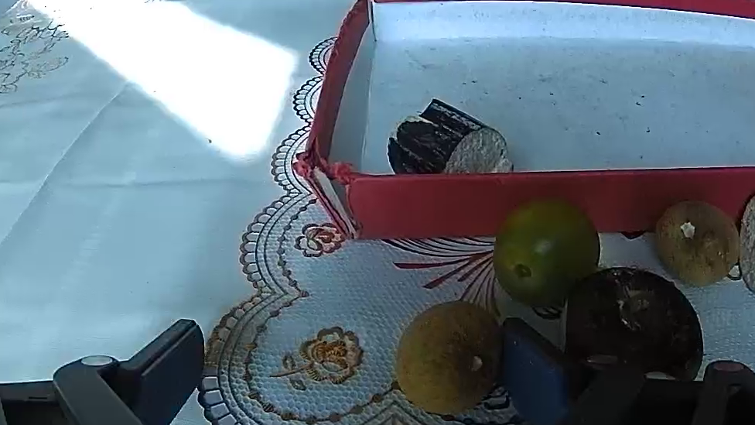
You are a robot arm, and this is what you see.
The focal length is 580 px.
2 centimeters of clearance, enough for the green fruit seen at (x=548, y=246)? Yes or no? -> No
Give an estimate of the distance between the brown fruit seen at (x=449, y=354) and the green fruit seen at (x=548, y=246). -> Approx. 5 centimeters
